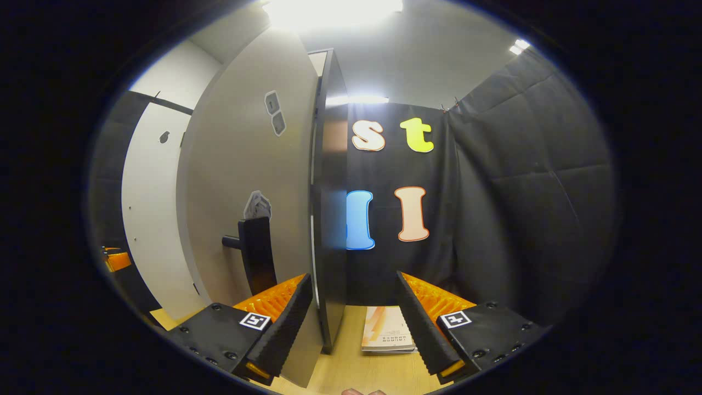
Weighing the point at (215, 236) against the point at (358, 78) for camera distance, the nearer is the point at (215, 236).
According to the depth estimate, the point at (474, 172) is 71.7 centimeters from the camera.
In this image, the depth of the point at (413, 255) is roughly 83.3 centimeters.
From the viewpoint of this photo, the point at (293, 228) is 23.5 centimeters away.
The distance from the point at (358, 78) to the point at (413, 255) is 180.4 centimeters.
